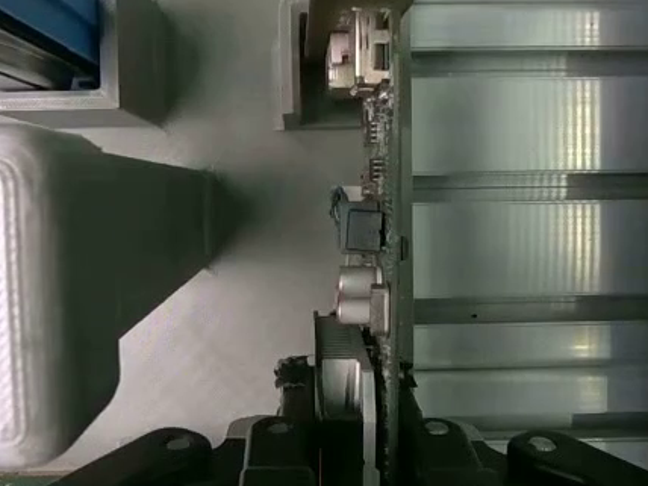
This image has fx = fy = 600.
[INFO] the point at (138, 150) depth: 0.183m
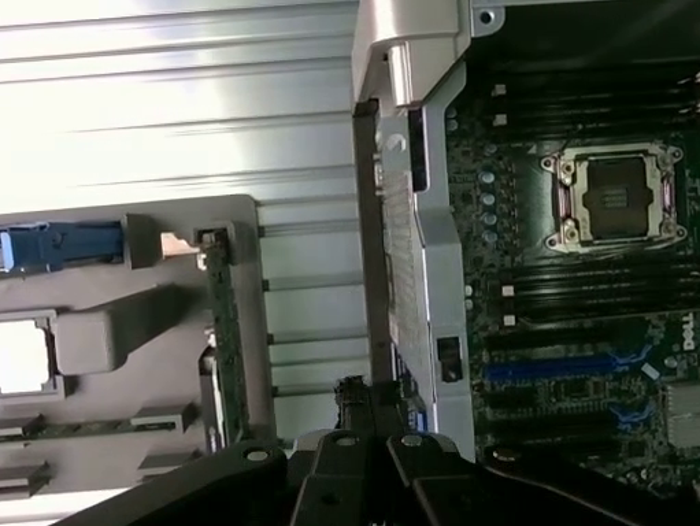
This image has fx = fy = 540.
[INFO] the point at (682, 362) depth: 0.394m
